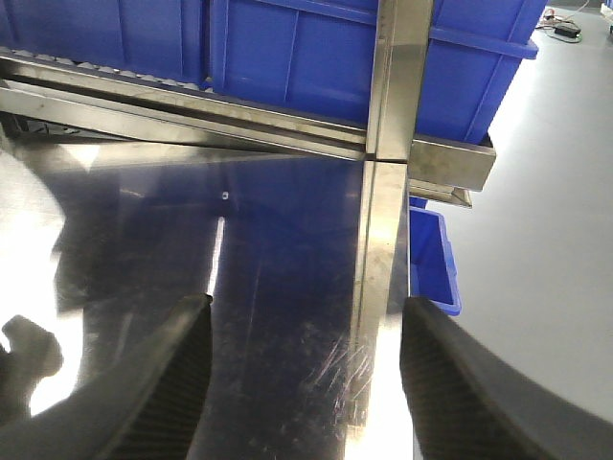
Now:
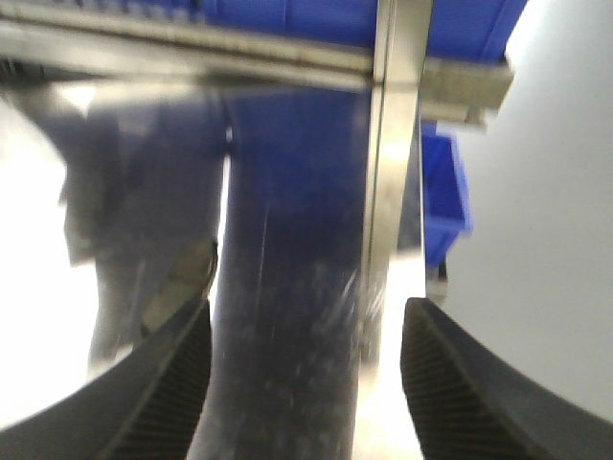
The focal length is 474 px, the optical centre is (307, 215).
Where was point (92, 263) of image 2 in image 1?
[79, 313]
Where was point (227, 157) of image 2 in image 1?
[223, 217]
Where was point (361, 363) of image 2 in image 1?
[347, 423]
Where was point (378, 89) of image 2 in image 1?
[370, 161]
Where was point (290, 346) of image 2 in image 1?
[276, 404]
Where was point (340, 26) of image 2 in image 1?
[336, 104]
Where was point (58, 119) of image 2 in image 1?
[63, 174]
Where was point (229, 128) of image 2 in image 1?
[226, 191]
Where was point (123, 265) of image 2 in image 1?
[113, 316]
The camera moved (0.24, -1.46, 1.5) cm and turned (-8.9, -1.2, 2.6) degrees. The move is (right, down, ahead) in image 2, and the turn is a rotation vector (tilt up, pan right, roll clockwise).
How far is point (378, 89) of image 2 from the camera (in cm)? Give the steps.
Same point in image 1: (370, 161)
Lens distortion: small
Corrected for the turn = (370, 161) rotated by (8.9, 1.2, -2.6) degrees = (378, 81)
Disparity in y = 81 - 89 = -8 px, too small to triangulate
Depth ≈ 64.4 cm
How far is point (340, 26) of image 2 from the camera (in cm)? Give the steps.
Same point in image 1: (336, 104)
Lens distortion: small
Corrected for the turn = (336, 104) rotated by (8.9, 1.2, -2.6) degrees = (341, 21)
Disparity in y = 21 - 26 = -5 px, too small to triangulate
Depth ≈ 68.6 cm
